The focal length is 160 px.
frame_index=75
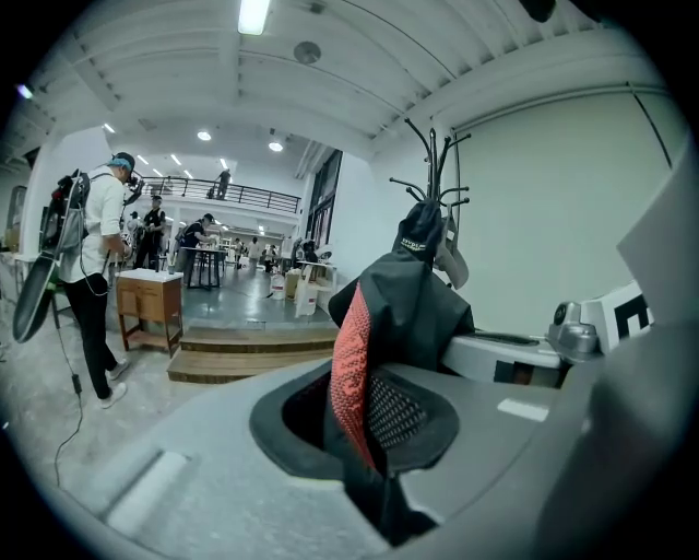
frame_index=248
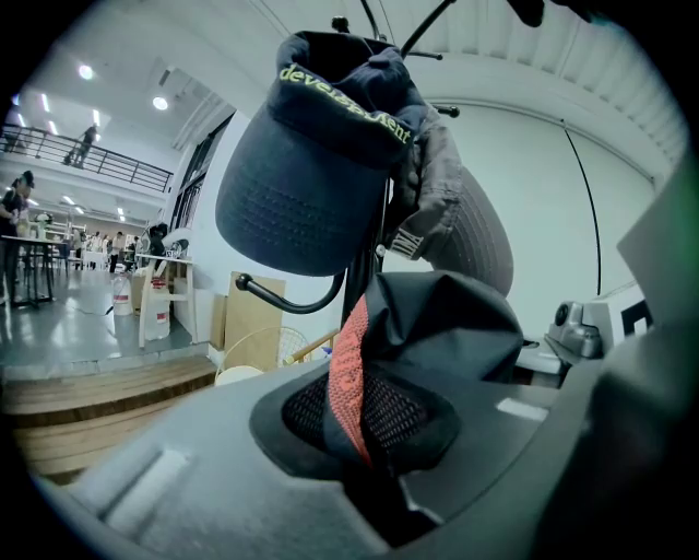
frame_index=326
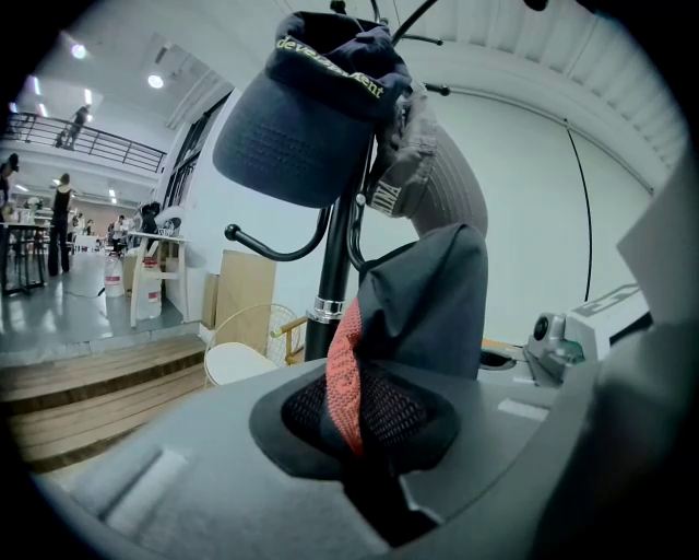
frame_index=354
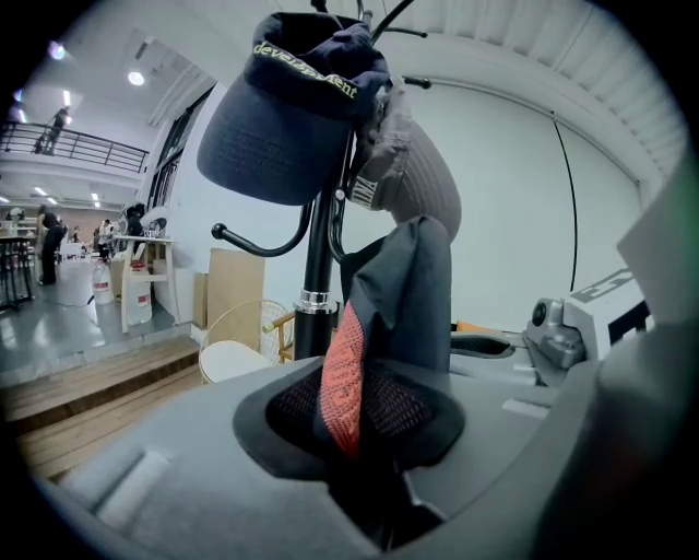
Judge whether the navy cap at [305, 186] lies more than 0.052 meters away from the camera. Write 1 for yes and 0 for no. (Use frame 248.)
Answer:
1
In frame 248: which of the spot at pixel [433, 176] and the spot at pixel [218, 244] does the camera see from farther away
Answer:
The spot at pixel [218, 244] is the more distant one.
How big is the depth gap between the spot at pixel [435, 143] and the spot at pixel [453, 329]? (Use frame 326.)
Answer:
0.02 meters behind.
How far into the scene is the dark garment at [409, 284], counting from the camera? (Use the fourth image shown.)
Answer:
It's 0.09 meters away.
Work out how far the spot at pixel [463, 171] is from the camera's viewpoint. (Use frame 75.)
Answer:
1.17 meters, roughly.
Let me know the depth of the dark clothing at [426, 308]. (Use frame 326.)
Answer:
Approximately 0.10 meters.
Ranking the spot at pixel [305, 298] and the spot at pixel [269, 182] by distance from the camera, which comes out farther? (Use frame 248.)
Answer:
The spot at pixel [305, 298] sits farther back.
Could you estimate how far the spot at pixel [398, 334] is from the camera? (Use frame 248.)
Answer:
Looks like 0.10 meters.
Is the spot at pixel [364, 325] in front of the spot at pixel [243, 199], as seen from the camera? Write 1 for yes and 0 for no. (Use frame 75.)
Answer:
1
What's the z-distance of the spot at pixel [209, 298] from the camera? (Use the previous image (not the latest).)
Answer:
About 1.23 meters.
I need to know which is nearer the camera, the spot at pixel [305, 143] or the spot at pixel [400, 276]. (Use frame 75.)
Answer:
The closer one is the spot at pixel [400, 276].
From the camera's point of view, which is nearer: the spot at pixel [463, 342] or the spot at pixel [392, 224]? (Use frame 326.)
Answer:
I'd say the spot at pixel [463, 342].
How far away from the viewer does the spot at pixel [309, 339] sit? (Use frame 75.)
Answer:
That's 1.79 meters.
